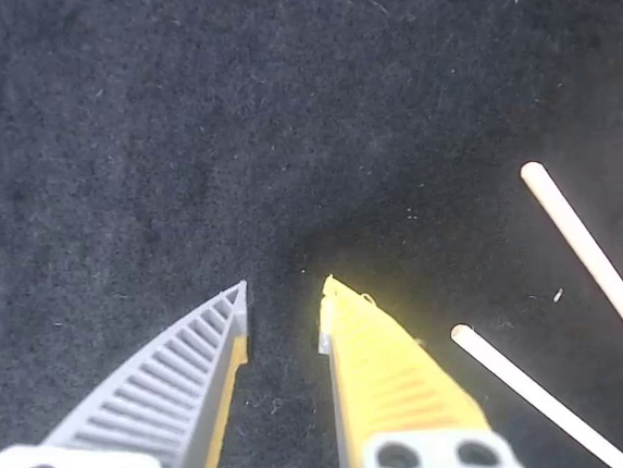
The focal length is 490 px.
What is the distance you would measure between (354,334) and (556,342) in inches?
2.80

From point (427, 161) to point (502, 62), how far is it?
3.0cm

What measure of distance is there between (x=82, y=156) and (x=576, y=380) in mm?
151

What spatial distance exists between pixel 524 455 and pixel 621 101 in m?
0.105

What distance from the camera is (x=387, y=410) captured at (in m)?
0.087

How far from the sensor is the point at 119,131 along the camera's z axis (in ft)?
0.409

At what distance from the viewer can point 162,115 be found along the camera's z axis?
0.124 metres

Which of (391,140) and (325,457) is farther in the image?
(325,457)

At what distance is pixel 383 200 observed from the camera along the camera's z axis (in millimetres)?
132

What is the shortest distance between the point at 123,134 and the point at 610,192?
0.422ft

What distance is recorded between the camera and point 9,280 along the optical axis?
133 millimetres

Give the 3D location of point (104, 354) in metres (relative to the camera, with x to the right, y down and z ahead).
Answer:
(-0.058, 0.034, 0.139)

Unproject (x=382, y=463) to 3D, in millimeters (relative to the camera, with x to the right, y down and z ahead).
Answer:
(10, 34, 74)

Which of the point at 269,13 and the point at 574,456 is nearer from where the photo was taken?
the point at 269,13

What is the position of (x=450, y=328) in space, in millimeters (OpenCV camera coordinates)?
(39, 27, 142)

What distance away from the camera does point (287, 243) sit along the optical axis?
133mm

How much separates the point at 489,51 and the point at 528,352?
0.084 metres

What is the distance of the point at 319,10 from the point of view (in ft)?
0.393

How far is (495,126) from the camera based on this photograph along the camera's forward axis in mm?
128

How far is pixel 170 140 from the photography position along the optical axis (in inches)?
4.95
